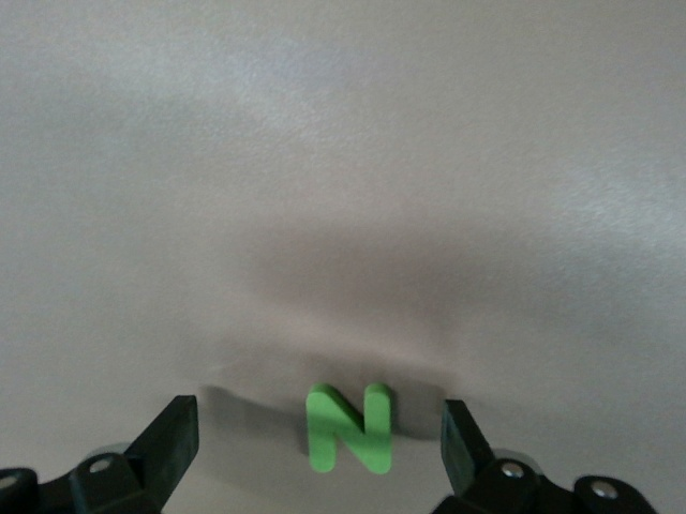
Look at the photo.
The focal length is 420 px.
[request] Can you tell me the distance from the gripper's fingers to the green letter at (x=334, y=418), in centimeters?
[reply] The gap is 1.9 cm.
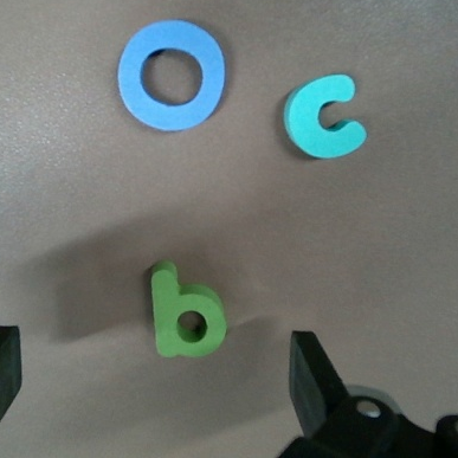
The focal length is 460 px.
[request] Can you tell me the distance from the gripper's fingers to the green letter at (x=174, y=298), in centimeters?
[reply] The gap is 2.5 cm.
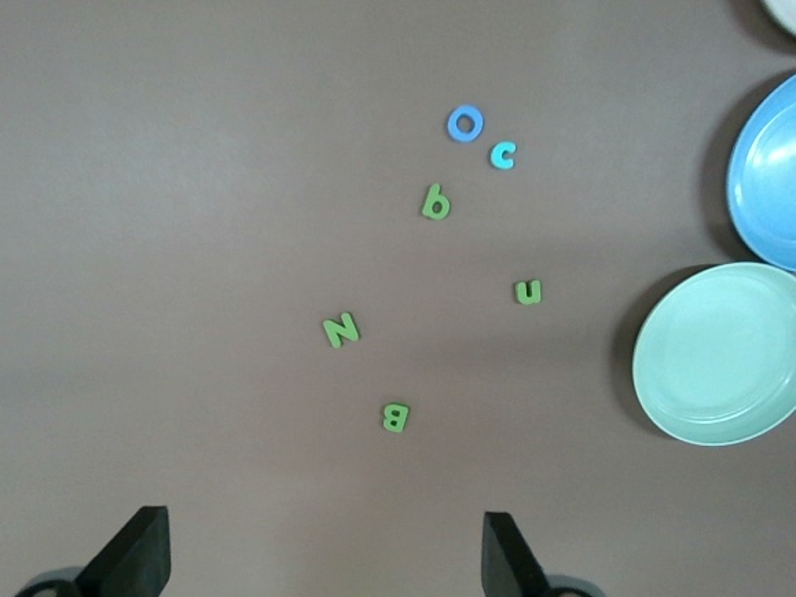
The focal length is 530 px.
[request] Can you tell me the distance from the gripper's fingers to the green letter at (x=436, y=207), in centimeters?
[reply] The gap is 43.1 cm.
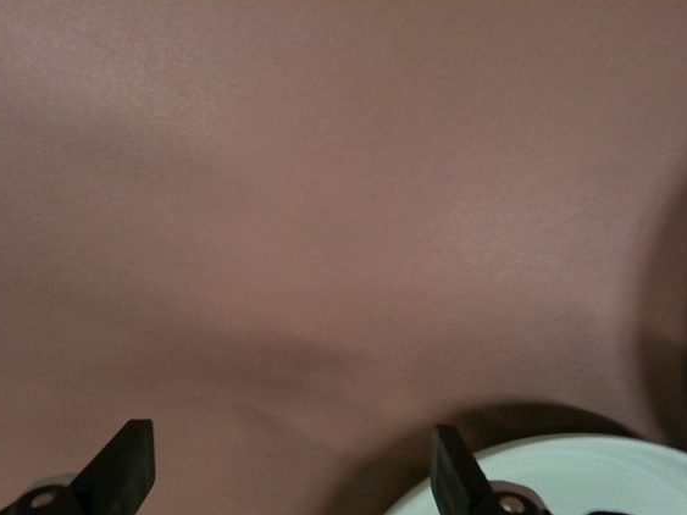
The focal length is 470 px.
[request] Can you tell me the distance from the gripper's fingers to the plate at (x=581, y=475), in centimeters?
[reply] The gap is 12.8 cm.
